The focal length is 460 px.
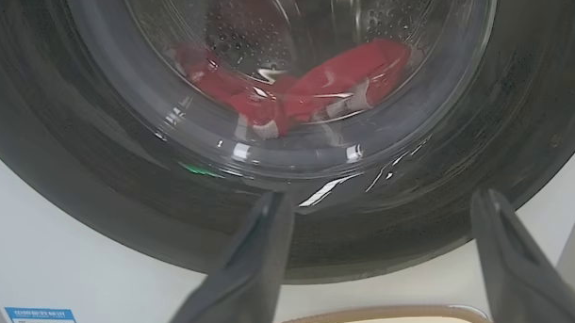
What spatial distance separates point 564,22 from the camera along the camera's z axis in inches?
10.65

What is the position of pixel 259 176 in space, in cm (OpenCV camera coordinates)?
(-2.3, 1.3, 41.8)

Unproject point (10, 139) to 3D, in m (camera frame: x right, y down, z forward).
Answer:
(-0.192, -0.016, 0.364)

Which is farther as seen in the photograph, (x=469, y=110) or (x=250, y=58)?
(x=250, y=58)

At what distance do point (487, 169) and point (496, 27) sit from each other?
0.364 ft

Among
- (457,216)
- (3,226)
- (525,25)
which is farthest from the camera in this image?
(3,226)

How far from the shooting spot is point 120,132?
0.38m

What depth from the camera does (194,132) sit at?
0.42 m

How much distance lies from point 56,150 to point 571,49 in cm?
37.1

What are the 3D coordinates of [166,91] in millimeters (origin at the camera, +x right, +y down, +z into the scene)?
(-103, -61, 423)

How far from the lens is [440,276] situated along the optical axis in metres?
0.48

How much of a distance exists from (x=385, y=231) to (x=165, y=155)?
188mm

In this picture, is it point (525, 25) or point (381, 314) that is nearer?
point (525, 25)

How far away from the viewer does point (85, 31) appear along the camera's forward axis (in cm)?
36.3

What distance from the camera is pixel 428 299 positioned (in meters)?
0.51

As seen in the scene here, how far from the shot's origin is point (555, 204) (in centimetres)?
41.5

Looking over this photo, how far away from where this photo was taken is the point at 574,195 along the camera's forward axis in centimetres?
40.6

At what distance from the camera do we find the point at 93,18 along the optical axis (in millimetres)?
361

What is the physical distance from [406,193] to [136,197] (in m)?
0.21

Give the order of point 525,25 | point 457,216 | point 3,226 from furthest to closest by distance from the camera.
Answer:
point 3,226
point 457,216
point 525,25

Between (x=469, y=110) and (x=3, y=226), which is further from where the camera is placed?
(x=3, y=226)

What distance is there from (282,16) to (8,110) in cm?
22.4

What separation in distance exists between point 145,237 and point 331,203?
15.2cm
